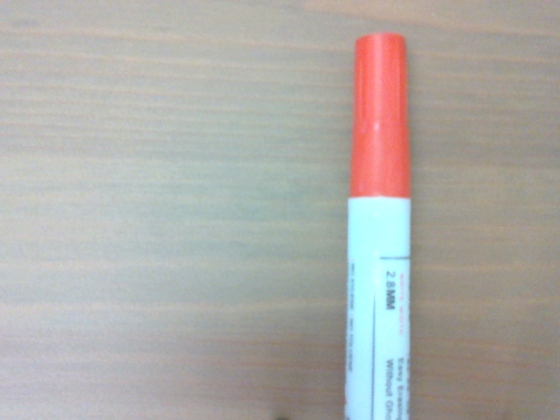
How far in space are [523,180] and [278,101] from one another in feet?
0.243

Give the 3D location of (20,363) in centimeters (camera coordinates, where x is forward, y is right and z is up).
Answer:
(15.4, -7.5, -4.6)

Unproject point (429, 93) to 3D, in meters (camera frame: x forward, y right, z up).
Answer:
(0.154, 0.043, 0.032)

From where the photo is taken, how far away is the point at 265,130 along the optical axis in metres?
0.153

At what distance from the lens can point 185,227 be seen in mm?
153

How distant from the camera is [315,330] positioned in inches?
6.05

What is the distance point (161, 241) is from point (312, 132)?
0.054 m

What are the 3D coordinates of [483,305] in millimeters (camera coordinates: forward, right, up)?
(154, 58, -29)

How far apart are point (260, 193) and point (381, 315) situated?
4.8 cm

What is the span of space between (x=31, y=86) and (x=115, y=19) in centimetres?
3.1

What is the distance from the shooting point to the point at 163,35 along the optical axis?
153 mm

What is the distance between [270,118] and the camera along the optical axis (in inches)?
6.03

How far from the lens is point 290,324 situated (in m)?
0.154

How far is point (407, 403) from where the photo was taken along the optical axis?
14.5 cm

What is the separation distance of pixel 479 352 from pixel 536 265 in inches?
1.18

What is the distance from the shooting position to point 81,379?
0.504 ft

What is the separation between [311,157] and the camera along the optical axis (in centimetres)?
15.3
